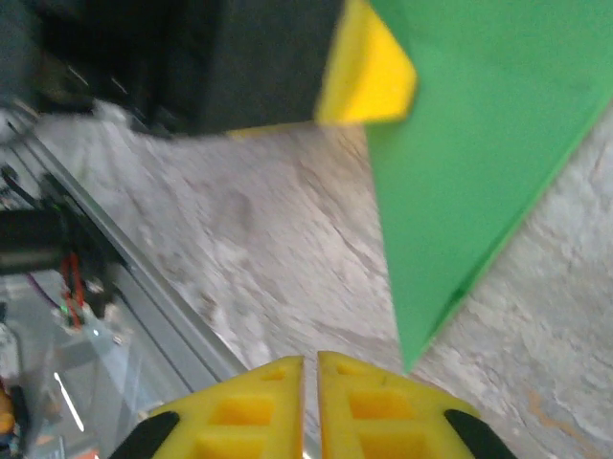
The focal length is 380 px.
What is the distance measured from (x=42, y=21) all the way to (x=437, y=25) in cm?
10.9

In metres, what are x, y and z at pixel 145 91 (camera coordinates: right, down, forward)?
(-0.046, -0.039, 0.104)

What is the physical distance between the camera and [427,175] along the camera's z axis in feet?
0.416

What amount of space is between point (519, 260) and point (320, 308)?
0.083 metres

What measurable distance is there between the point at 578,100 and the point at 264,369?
105 mm

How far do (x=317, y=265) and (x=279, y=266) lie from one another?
0.024 metres

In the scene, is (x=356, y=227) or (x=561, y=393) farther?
(x=356, y=227)

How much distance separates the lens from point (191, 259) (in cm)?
23.4

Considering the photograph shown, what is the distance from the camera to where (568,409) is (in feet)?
0.343

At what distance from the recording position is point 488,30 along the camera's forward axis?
11.0 centimetres

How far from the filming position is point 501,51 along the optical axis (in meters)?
0.109

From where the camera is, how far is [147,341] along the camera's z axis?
287 mm

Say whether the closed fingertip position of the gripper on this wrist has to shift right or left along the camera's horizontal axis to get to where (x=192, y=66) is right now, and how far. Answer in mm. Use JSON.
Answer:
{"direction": "left", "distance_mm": 34}

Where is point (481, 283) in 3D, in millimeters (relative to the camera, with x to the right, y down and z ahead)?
(55, 17, 118)

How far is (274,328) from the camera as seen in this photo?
186 millimetres

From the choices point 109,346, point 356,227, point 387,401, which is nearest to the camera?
point 387,401

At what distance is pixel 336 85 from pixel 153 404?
0.283 meters

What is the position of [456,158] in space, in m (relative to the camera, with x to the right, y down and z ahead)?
(0.048, -0.023, 0.120)

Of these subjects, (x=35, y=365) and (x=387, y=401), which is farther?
(x=35, y=365)

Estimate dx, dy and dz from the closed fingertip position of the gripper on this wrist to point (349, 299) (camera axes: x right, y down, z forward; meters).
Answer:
(0.016, -0.007, 0.060)

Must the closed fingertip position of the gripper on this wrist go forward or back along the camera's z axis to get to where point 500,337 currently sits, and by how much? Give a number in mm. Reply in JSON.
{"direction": "forward", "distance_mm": 22}

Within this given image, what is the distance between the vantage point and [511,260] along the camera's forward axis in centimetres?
11.1

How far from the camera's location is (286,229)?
17.4cm

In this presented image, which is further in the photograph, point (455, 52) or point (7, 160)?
point (7, 160)

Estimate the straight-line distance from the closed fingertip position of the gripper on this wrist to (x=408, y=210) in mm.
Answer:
67

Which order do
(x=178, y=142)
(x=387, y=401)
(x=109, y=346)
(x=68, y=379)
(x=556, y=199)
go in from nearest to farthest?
1. (x=387, y=401)
2. (x=556, y=199)
3. (x=178, y=142)
4. (x=109, y=346)
5. (x=68, y=379)

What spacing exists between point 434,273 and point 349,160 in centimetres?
5.4
